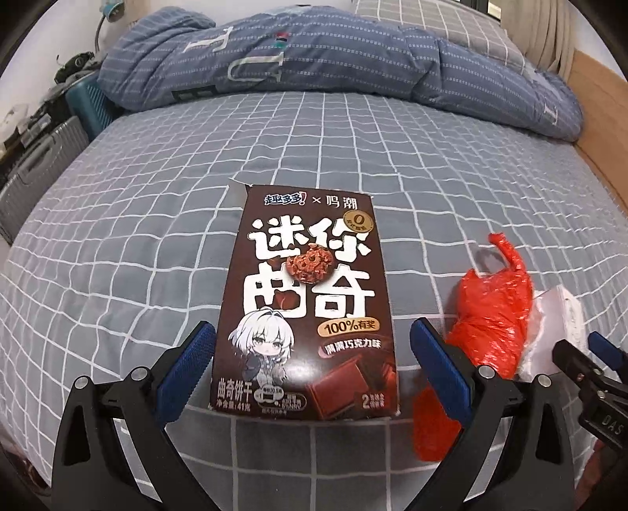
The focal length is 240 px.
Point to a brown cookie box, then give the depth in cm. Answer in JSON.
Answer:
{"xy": [310, 302], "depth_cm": 12.3}

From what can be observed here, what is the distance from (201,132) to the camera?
38.1 centimetres

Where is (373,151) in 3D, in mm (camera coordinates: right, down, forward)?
(89, -155, 317)

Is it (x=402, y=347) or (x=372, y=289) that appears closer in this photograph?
(x=372, y=289)

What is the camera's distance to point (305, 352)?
0.356 feet

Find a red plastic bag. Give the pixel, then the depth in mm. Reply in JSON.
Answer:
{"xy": [490, 314], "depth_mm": 108}

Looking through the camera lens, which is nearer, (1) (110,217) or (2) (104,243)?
(2) (104,243)

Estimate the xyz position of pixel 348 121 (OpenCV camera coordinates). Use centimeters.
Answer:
(6.6, -24.8, 38.6)

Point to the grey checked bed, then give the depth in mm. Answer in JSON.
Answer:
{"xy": [156, 235], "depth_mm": 212}

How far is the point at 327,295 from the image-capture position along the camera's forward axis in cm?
12.6

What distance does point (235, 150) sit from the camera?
1.049 feet

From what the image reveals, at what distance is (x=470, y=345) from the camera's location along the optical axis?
100 mm

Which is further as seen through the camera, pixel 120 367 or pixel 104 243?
pixel 104 243

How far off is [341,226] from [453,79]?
611mm

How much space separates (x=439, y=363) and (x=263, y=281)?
0.309 ft

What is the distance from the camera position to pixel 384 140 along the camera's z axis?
1.128 feet

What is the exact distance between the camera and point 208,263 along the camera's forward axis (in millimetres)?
190

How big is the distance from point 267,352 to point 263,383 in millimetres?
15

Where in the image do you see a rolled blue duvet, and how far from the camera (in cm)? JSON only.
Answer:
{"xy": [314, 58], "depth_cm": 42.4}

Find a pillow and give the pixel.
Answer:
(431, 19)

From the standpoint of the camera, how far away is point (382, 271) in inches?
5.42

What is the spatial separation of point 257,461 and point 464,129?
662 mm
